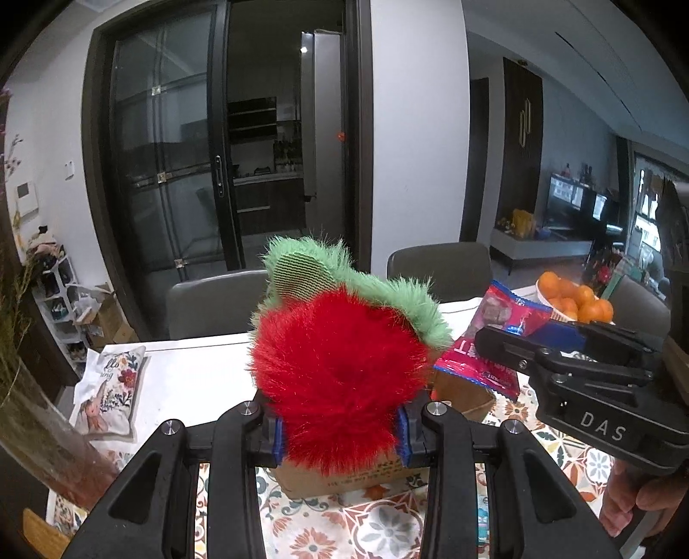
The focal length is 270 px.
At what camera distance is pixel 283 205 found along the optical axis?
9.861 ft

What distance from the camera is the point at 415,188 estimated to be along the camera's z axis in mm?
1295

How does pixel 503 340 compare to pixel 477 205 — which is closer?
pixel 503 340

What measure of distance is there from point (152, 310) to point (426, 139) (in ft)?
6.361

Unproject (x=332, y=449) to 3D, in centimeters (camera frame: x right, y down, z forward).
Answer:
(-0.3, 5.3, 7.8)

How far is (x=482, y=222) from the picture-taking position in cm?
260.8

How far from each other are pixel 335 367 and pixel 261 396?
0.031 m

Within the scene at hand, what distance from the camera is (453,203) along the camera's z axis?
1.384 meters

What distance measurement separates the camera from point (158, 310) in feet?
4.700

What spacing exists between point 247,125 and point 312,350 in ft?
11.207

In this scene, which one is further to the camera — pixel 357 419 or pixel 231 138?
pixel 231 138

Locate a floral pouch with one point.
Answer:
[110, 391]

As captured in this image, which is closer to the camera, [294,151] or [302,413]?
[302,413]

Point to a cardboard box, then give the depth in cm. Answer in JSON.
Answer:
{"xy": [345, 477], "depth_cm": 22.5}

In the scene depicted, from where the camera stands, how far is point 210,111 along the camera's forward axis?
3.065 feet

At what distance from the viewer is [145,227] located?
3.799 ft

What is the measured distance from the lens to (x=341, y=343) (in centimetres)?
7.9

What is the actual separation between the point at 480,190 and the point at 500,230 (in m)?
0.556

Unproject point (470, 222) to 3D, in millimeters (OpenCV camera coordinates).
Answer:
(1526, -820, 2782)
